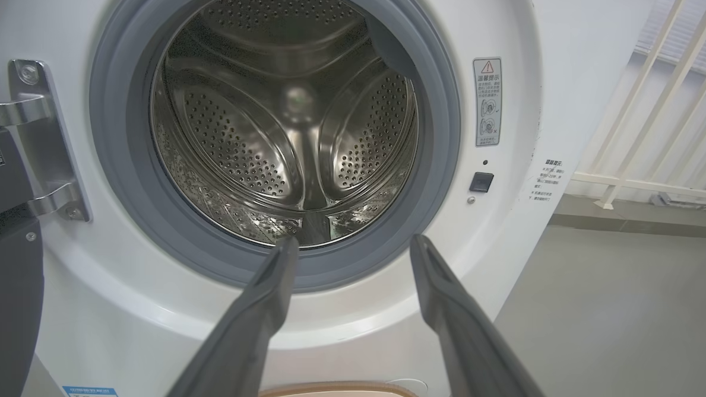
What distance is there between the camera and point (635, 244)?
1.40m

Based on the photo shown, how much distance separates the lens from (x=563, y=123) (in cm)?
26.5

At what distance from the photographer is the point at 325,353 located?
38.1 cm

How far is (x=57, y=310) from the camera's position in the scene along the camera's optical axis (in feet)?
1.03

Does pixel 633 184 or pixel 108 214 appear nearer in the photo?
pixel 108 214

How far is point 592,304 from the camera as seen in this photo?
1.01m

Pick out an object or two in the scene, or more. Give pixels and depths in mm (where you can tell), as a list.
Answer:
- metal door hinge (32, 138)
- machine (355, 243): 372 mm

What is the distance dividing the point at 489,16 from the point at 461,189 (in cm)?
16.1

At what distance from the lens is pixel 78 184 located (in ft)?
0.85

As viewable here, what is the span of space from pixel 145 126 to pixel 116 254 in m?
0.15

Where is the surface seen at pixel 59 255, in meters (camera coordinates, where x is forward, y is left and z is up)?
(0.289, 0.311, -0.060)

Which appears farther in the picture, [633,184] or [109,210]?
[633,184]

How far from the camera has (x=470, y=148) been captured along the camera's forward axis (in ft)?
0.98

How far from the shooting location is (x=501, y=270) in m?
0.34

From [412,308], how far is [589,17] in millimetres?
337

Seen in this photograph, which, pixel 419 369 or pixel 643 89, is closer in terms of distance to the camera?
pixel 419 369

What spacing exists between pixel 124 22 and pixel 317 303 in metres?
0.33

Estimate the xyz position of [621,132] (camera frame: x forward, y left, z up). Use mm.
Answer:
(1335, -1281, 319)
